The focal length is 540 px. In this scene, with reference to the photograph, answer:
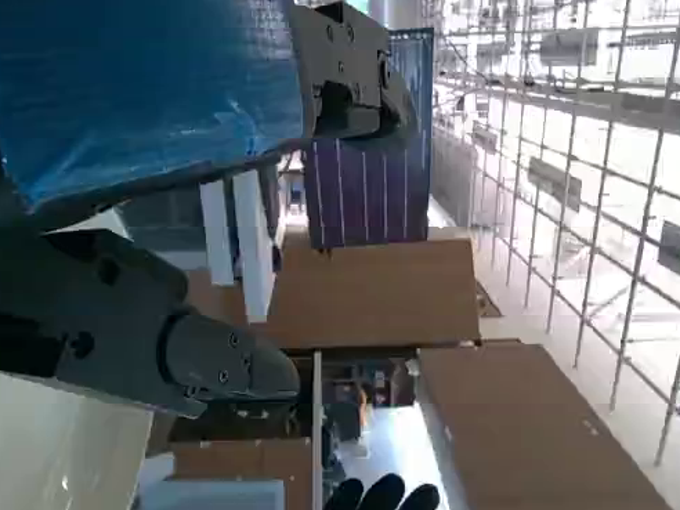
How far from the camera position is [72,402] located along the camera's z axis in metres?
0.404

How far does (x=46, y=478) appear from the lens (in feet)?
1.171

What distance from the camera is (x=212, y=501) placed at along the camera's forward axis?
1.034 m

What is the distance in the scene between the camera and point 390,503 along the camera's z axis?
36.4 cm

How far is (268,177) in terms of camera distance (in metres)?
1.626

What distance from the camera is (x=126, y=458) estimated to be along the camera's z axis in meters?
0.415
